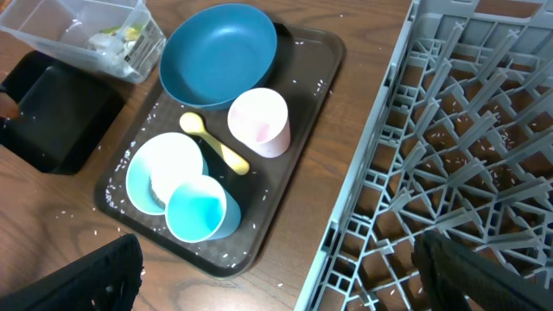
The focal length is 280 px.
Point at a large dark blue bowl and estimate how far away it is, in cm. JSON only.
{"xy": [218, 56], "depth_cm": 50.3}
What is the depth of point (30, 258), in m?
0.450
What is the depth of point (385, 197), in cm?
35.3
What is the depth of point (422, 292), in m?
0.085
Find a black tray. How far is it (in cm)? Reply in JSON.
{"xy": [309, 52], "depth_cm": 46.6}
